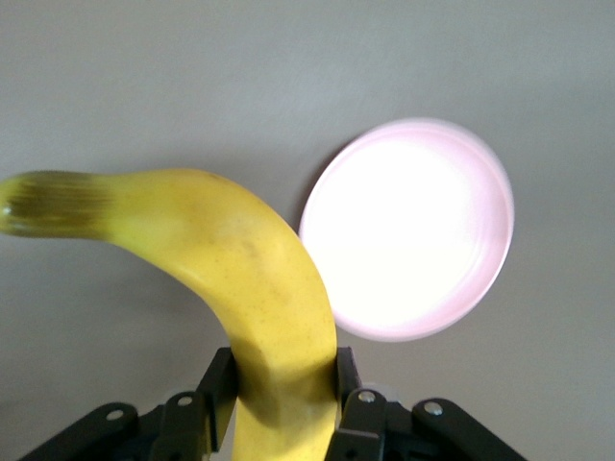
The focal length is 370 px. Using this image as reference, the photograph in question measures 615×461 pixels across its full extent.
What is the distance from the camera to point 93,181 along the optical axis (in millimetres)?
108

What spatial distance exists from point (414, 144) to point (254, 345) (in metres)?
0.256

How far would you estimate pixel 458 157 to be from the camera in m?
0.330

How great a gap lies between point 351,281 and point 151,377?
211 mm

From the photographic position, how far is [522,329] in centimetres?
39.9

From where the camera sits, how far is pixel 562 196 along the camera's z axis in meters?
0.367

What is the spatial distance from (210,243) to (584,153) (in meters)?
0.396

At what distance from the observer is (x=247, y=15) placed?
0.290 meters

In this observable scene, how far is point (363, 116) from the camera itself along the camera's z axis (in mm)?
321

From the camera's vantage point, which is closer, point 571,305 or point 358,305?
point 358,305

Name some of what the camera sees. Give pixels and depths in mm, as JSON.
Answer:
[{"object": "banana", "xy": [241, 279], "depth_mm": 113}, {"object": "pink plate", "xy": [408, 231], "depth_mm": 346}]

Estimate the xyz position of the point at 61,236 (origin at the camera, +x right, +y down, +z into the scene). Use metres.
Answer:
(-0.072, 0.001, 0.106)

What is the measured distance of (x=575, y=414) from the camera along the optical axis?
440mm

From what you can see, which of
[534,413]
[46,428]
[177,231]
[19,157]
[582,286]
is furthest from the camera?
[534,413]

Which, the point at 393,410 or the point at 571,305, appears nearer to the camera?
the point at 393,410

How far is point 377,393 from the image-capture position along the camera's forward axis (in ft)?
0.387

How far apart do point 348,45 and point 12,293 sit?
1.162 ft

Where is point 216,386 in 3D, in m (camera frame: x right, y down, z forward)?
(-0.032, 0.053, 0.128)
